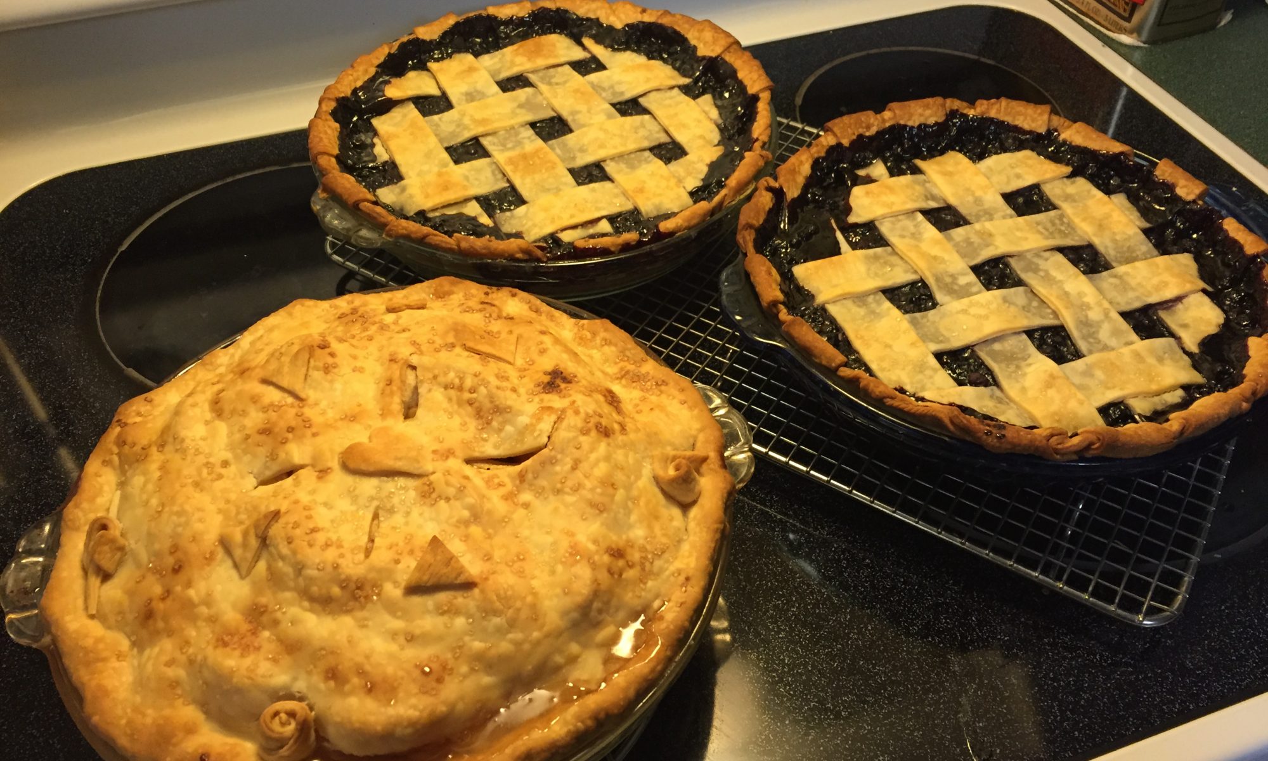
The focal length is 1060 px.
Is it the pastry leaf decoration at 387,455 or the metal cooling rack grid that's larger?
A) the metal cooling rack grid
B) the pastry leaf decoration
A
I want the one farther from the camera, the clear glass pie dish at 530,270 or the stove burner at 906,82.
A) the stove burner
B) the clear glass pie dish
A
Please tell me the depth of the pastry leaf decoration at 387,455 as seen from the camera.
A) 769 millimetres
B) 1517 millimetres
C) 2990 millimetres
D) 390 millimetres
D
